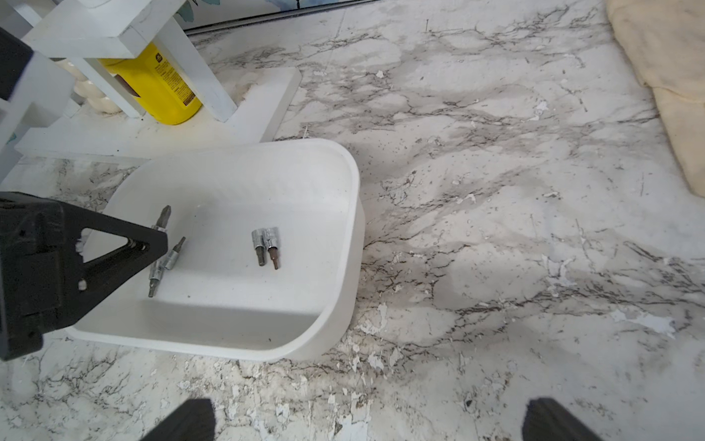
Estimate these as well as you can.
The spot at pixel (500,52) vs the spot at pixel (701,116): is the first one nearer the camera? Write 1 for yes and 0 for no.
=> 0
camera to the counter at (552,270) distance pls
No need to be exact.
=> 0.24 m
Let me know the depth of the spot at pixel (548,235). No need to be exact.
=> 0.25 m
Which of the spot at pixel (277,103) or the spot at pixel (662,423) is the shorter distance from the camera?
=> the spot at pixel (662,423)
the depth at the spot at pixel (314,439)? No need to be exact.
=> 0.23 m
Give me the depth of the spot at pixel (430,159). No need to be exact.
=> 0.31 m
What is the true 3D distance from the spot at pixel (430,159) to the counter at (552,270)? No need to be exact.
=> 0.14 m
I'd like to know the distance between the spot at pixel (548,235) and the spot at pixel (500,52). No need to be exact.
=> 0.21 m
